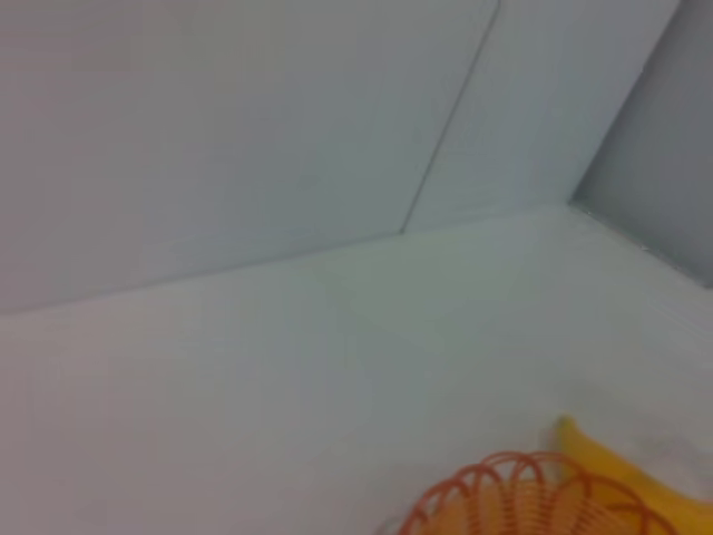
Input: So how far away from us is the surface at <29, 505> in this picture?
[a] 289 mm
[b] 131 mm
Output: [a] 289 mm
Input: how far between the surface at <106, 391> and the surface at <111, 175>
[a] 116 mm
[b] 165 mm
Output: [a] 116 mm
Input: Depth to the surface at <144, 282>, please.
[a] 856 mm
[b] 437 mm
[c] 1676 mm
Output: [b] 437 mm
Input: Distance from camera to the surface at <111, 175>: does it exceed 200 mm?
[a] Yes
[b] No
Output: [a] Yes
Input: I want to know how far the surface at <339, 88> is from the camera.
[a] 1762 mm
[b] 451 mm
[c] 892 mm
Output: [b] 451 mm
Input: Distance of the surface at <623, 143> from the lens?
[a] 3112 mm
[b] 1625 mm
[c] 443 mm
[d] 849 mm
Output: [d] 849 mm
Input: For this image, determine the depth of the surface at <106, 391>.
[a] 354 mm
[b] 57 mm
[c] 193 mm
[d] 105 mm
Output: [a] 354 mm
